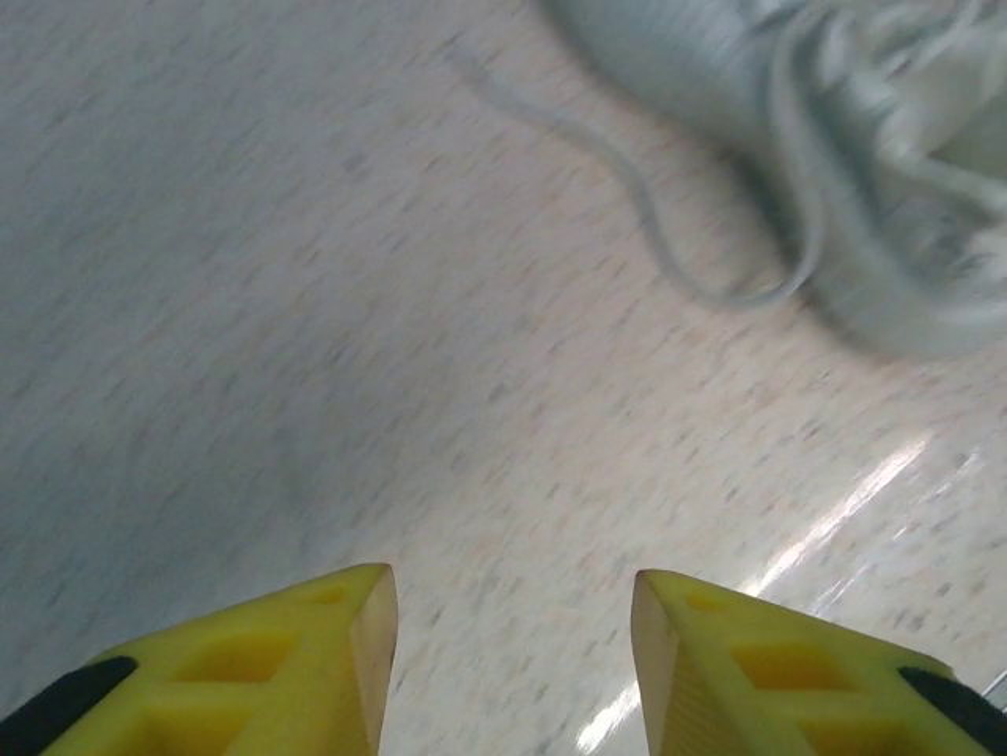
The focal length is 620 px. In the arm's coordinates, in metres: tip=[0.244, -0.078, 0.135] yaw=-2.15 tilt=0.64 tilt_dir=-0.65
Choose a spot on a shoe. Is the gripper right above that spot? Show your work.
Shoe: pixel (866, 106)
Going straight down, the gripper lands at: (495, 533)
Error right in the image ≈ 0.106 m
Error up in the image ≈ 0.127 m
Image right, in the arm's axes = (cos(yaw), sin(yaw)) = (cos(-2.15), sin(-2.15)) = (-0.547, -0.837)
Image up, in the arm's axes = (-sin(yaw), cos(yaw)) = (0.837, -0.547)
Move = error right × image right + error up × image up = 0.106 × (-0.547, -0.837) + 0.127 × (0.837, -0.547) = (0.048, -0.158) m
New position = tip + move = (0.244, -0.078) + (0.048, -0.158) = (0.292, -0.236) m
Distance to move = √(0.048² + (-0.158)²) = 0.165 m
Lined up (within 0.02 m)? 0.165 ≥ 0.02, so no
